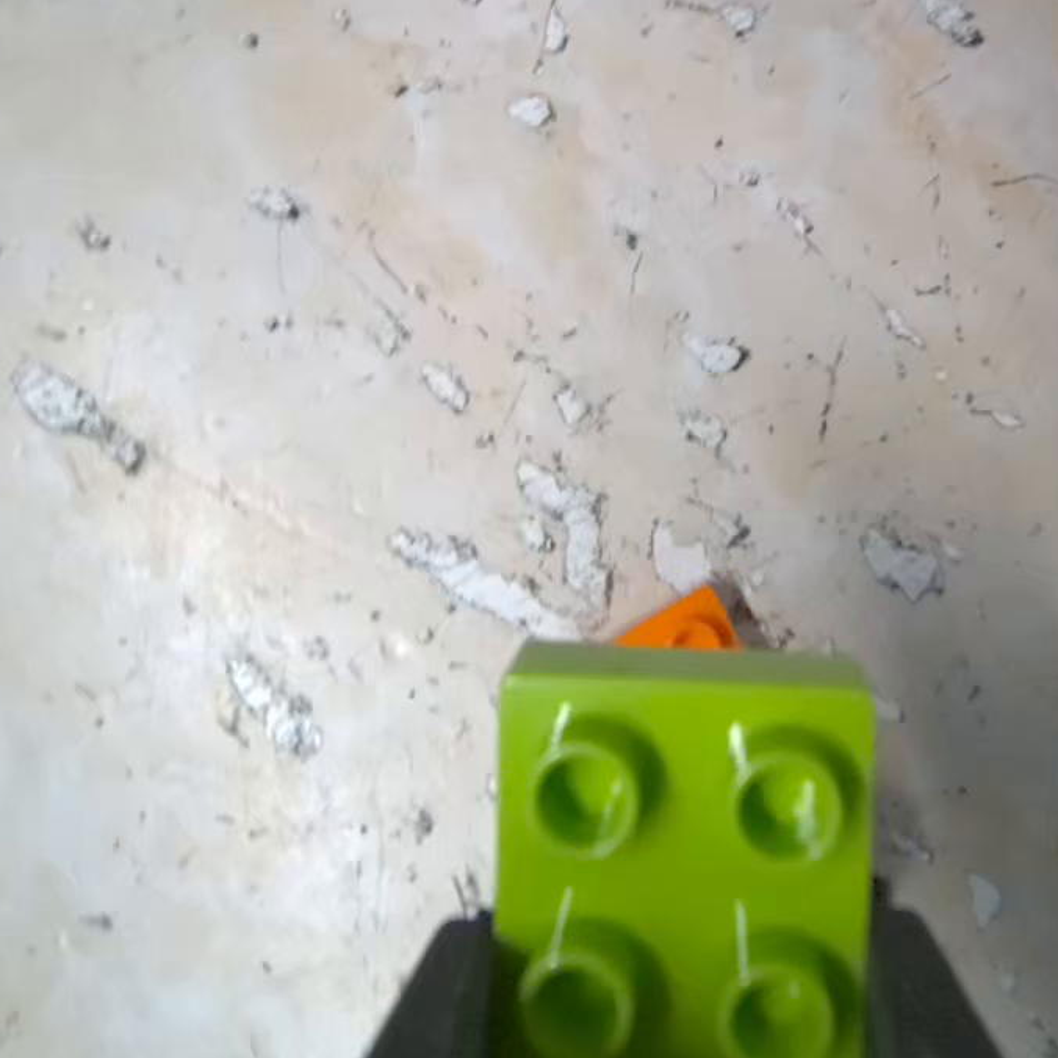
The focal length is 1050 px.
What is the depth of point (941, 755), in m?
0.187
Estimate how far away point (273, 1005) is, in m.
0.180
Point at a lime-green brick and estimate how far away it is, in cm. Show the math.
Position in the image: (678, 766)
Edge pixels: (499, 989), (862, 997)
Size in the image = √((862 - 499)² + (997 - 989)²) = 363 px
Real size ≈ 2.8 cm
Distance from the camera = focal length × real size / size in the image = 1050 × 2.8 / 363 = 8.1 cm
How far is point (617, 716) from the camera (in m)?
0.083
